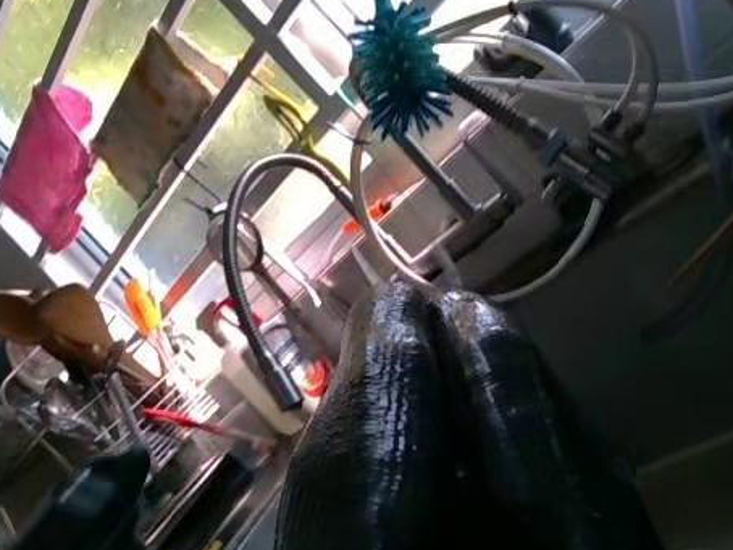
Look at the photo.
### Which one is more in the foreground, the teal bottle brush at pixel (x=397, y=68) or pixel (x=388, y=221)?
the teal bottle brush at pixel (x=397, y=68)

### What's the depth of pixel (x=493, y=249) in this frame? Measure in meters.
about 0.636m

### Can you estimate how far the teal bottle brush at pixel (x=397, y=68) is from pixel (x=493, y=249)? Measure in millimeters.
about 262mm

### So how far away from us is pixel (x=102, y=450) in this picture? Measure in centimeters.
about 82.9cm

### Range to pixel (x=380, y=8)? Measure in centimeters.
about 44.0cm

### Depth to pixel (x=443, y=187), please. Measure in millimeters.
about 606mm

